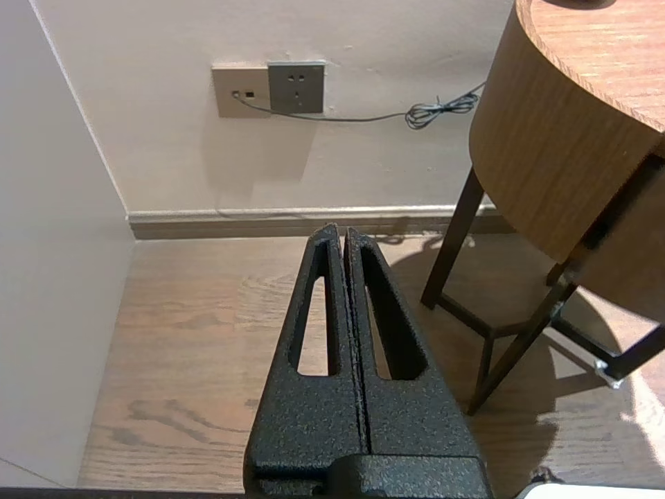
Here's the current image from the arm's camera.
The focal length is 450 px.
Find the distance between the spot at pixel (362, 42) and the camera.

The z-distance from the camera to the spot at pixel (362, 42) is 62.4 cm.

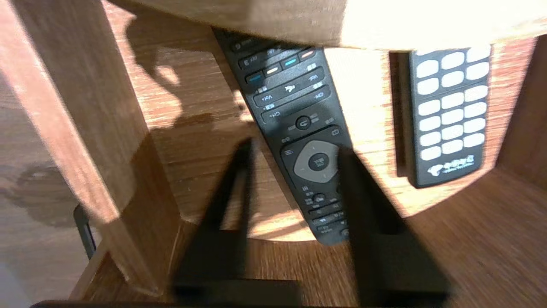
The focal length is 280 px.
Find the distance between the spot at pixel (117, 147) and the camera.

The z-distance from the camera to the spot at pixel (117, 147) is 13.4 cm.

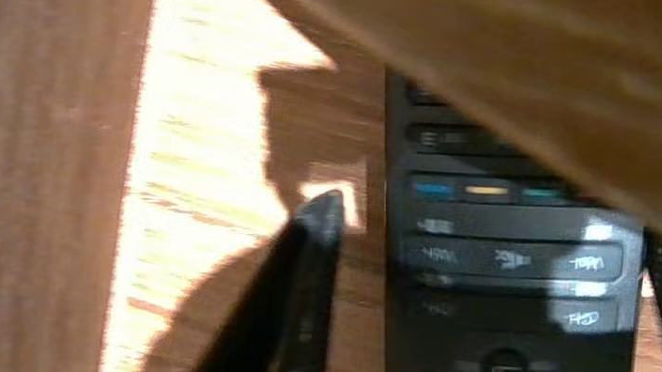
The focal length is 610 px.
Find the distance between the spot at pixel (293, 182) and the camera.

The z-distance from the camera to the spot at pixel (293, 182) is 13.2 cm.

